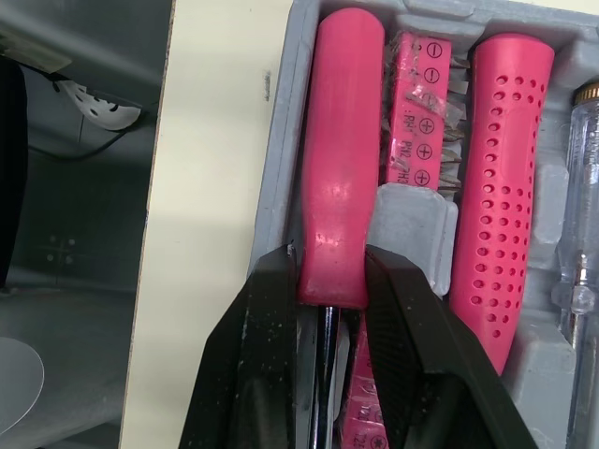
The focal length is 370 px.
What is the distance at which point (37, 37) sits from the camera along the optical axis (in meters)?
0.211

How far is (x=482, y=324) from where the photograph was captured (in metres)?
0.105

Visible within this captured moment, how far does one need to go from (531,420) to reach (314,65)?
0.122m

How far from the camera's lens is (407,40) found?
10.9cm

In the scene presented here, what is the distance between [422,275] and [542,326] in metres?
0.064

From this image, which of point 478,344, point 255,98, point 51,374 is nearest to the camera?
point 478,344

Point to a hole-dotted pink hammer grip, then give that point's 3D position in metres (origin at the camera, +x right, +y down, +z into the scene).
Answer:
(504, 186), at (0.060, -0.012, 0.107)

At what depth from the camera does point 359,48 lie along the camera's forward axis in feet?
0.326

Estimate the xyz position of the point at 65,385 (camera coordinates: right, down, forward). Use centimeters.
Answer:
(-13.7, 9.2, 21.2)

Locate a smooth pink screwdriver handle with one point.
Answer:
(338, 160)

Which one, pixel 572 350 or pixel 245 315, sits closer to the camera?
pixel 245 315

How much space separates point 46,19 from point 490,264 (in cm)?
25.9

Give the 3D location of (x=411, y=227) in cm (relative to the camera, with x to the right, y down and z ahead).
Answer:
(3.2, 0.0, 10.6)

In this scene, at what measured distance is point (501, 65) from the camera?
105 millimetres

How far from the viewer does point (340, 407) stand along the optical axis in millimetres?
109

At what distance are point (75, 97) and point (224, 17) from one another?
764 millimetres

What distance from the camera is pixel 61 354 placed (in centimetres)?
21.2

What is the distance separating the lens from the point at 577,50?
10.8 centimetres
